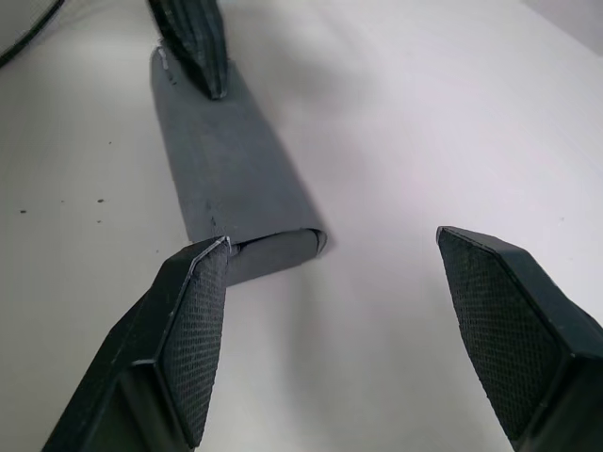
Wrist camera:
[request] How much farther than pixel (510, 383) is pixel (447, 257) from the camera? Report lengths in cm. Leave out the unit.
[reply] 2.9
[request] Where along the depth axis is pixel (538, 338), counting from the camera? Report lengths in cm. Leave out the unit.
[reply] 6.1
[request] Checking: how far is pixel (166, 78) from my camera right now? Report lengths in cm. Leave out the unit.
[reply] 21.6
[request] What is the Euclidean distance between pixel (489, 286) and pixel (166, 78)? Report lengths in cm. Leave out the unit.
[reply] 20.8
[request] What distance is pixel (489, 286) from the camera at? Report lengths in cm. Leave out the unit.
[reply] 7.5
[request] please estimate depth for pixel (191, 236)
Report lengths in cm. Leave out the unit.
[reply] 16.7
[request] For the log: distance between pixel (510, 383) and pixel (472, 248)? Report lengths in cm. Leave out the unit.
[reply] 2.8
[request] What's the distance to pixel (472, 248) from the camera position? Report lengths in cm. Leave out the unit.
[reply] 8.2
